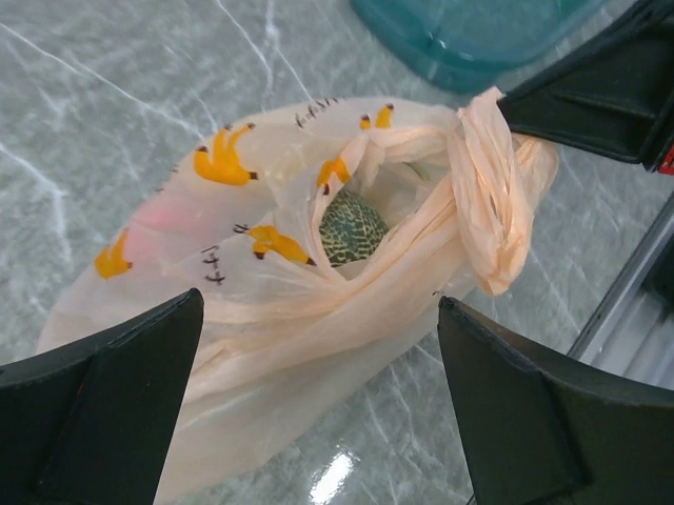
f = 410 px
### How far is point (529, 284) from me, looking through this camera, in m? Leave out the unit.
0.390

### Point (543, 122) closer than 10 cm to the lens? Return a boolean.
false

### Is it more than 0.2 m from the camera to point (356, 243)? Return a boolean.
true

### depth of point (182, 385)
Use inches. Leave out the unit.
5.2

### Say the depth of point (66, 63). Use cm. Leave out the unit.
39.4

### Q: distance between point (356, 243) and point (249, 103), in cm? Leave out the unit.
23.3

